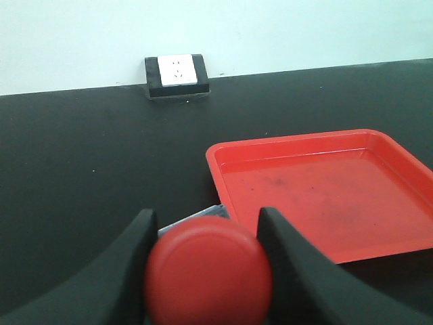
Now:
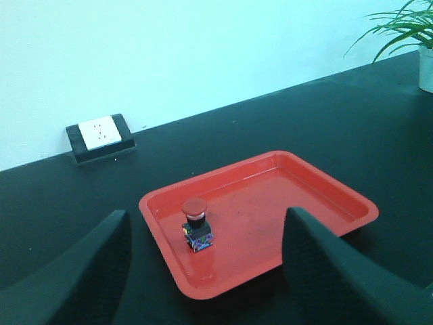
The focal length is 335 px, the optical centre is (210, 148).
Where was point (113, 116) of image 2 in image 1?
[193, 55]
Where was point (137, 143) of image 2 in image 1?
[211, 89]
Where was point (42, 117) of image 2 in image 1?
[125, 43]
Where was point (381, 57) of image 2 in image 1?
out of view
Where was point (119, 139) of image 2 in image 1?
[195, 81]
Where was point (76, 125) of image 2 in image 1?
[156, 58]
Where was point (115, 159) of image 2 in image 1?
[187, 101]
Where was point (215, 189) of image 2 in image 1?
[289, 156]
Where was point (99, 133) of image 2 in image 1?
[177, 70]
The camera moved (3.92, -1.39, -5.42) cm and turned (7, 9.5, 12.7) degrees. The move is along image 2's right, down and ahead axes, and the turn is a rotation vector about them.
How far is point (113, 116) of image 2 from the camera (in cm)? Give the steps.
In image 1: (193, 55)
Lens distortion: small
With the camera's turn undone = (193, 55) rotated by (-7, -9.5, -12.7) degrees = (122, 108)
Parallax in x = 122 - 113 = 9 px, too small to triangulate
Depth by eye ~ 89.9 cm
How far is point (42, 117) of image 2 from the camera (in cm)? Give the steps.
In image 1: (125, 43)
Lens distortion: small
With the camera's turn undone = (125, 43) rotated by (-7, -9.5, -12.7) degrees = (49, 109)
Parallax in y = 109 - 117 = -8 px, too small to triangulate
Depth by eye ~ 83.2 cm
